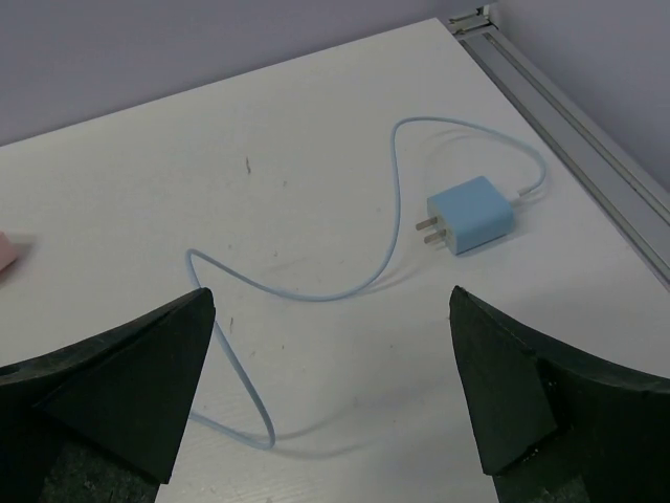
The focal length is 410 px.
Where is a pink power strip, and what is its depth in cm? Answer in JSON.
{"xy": [7, 252], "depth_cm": 35.2}
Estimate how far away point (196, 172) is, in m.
0.391
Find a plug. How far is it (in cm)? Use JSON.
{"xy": [471, 214], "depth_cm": 27.2}
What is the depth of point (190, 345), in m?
0.130
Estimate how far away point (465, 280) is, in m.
0.272
